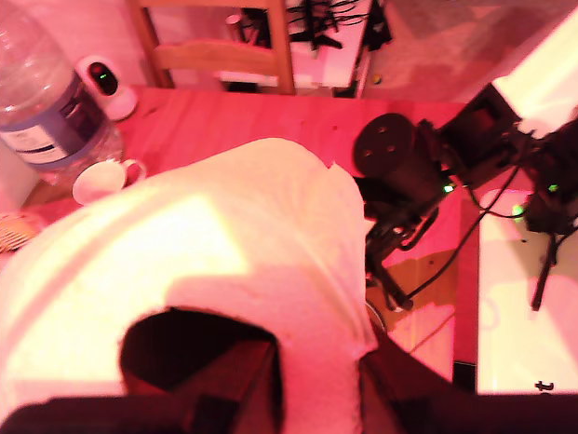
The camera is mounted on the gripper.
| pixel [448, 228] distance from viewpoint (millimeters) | 603 |
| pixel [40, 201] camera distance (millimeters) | 758 |
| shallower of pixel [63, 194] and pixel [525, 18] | pixel [63, 194] |
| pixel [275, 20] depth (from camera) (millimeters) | 792 |
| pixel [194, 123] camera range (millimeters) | 804 |
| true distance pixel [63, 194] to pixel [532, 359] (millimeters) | 763 |
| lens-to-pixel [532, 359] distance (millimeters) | 487 |
